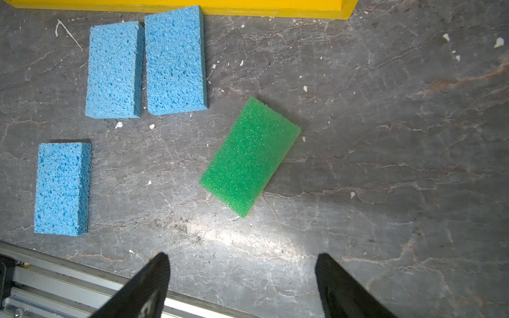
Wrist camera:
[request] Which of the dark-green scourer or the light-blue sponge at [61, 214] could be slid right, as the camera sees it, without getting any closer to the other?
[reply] The dark-green scourer
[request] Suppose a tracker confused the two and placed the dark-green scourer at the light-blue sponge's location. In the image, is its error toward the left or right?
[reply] Left
